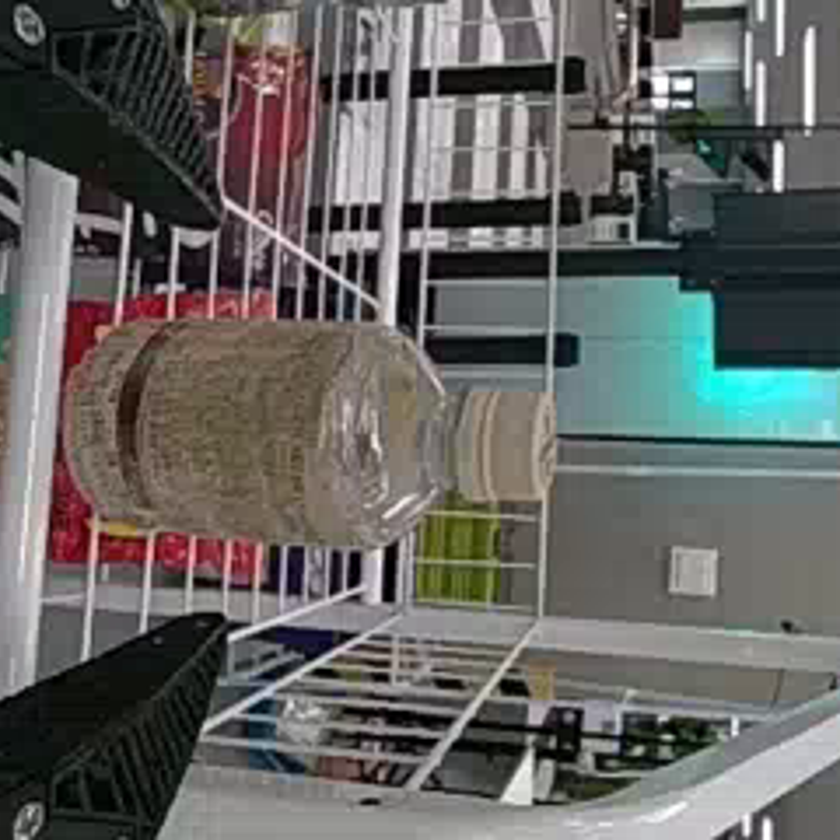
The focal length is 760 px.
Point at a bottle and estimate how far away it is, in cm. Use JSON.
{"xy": [281, 432], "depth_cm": 18.3}
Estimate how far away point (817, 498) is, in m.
1.933
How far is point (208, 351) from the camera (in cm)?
19.4
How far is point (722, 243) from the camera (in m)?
1.311
